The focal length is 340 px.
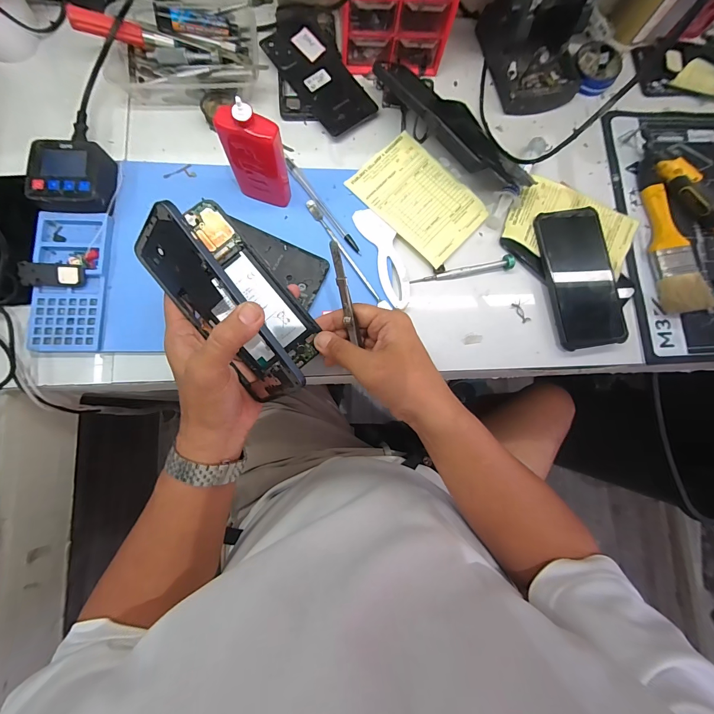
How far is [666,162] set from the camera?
0.436m

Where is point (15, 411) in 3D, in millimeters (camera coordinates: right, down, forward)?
(-362, 57, 361)

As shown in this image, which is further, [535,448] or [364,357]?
[535,448]

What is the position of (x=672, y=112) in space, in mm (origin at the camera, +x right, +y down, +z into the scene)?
(445, -345, 478)

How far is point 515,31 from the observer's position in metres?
0.402

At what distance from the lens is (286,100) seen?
417mm

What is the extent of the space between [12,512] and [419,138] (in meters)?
0.624

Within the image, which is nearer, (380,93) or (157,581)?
(157,581)

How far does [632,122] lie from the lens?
45.6 cm

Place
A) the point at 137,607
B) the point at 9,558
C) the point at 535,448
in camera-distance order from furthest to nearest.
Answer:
1. the point at 535,448
2. the point at 9,558
3. the point at 137,607

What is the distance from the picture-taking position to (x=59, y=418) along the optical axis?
0.421 metres

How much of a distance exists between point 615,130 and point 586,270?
223 mm

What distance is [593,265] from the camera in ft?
1.336

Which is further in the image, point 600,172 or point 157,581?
point 600,172

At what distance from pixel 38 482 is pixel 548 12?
823 mm

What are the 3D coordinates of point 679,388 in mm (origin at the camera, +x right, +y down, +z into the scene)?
(971, 93, 1023)

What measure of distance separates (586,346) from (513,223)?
0.553 feet

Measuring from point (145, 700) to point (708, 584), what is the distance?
5.328 feet

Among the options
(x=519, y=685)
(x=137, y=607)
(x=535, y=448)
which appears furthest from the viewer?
(x=535, y=448)

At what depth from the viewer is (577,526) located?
332mm

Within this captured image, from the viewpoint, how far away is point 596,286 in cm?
40.2

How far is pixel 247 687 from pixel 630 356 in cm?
48.0

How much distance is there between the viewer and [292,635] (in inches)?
7.90
